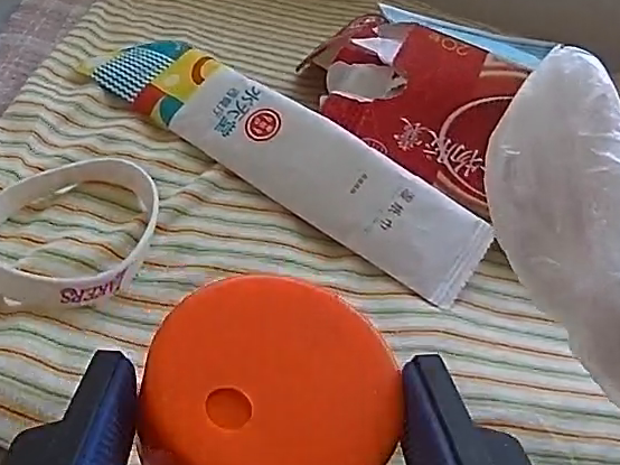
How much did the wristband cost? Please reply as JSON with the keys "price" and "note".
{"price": null, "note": "The photo doesn't show what the wristband cost, so I can't tell."}
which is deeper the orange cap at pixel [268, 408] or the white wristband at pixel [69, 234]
The white wristband.
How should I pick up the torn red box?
Gently, supporting it away from the torn part.
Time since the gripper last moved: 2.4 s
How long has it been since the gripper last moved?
The gripper last moved 2.4 seconds ago.
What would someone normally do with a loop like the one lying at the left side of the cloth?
It's a band that is normally worn around the wrist.
